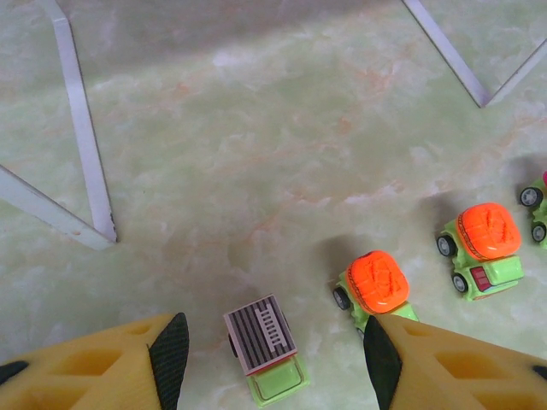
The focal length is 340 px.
To line the gripper up with the grey-topped car at (x=261, y=337), it needs to move 0.007 m left.
The distance separating the orange-topped car at (x=378, y=283) from the fingertips is 0.086 m.
The up/down move of the end effector in its own frame that lines it up with the grey-topped car at (x=261, y=337) is 0.056 m down.
